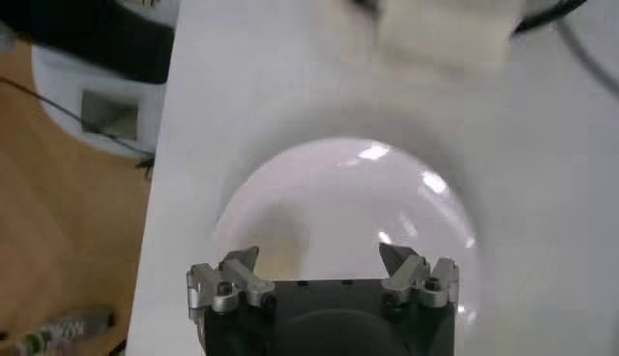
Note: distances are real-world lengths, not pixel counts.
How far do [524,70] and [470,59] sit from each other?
26.2 centimetres

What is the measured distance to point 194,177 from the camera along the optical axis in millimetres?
397

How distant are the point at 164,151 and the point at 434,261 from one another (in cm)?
35.9

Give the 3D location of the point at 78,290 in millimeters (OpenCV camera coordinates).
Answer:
(-861, 394, 1165)

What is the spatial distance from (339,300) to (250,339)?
0.047 metres

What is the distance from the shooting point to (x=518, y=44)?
1.279 feet

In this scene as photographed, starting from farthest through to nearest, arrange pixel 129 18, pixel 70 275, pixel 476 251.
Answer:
pixel 70 275 > pixel 129 18 > pixel 476 251

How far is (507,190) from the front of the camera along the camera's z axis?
0.388m

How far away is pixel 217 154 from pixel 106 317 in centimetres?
113.3

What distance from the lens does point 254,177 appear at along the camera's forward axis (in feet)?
1.217

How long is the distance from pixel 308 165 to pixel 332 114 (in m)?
0.073

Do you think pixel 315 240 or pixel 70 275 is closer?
pixel 315 240

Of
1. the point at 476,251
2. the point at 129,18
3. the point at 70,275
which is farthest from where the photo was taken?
the point at 70,275

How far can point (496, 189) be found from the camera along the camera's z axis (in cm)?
38.9

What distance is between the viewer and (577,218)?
0.385 m

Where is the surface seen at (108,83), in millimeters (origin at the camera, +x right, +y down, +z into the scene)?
(-582, -287, 906)

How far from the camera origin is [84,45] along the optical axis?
73.0 cm

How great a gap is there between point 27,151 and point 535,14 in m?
1.518

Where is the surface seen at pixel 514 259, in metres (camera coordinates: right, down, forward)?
(0.248, 0.093, 0.388)

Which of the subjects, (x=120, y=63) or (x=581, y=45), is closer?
(x=581, y=45)

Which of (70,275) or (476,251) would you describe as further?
(70,275)

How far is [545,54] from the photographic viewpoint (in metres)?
0.388

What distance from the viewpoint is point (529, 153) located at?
15.27 inches
